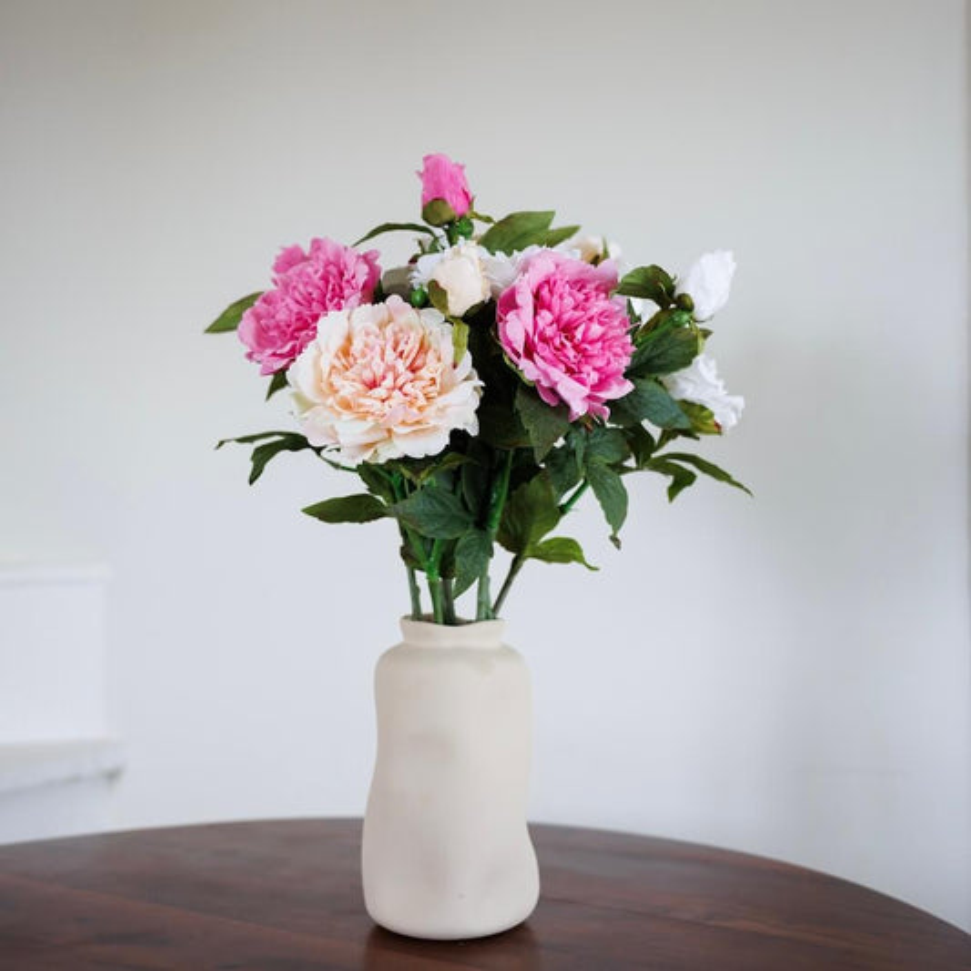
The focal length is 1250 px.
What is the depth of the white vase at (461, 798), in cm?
97.5
